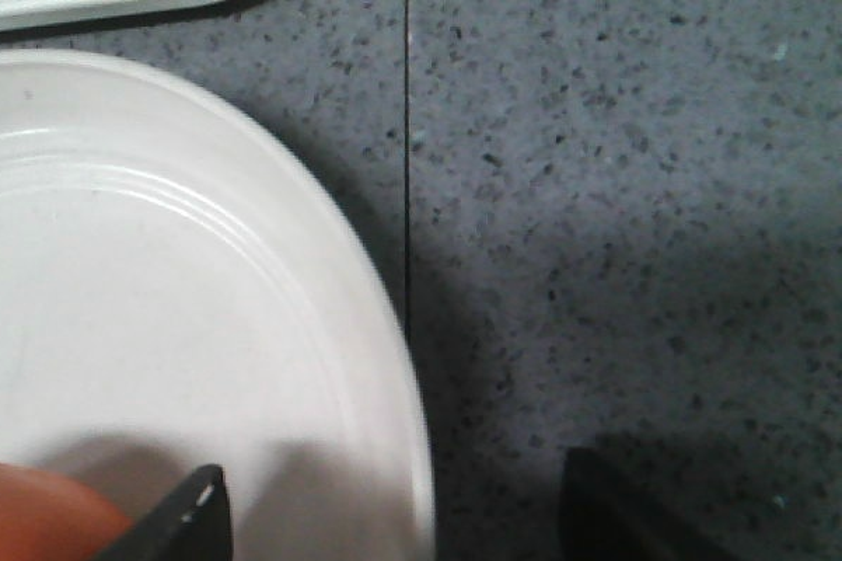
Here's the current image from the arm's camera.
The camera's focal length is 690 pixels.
(1) With the camera held level facing south, which way from centre lies the orange located at 24,526, west or east?
Solution: East
(2) Where would you grab the orange located at 24,526, its right or left side, to pull it out toward the nearest side edge of the image?
Solution: Left
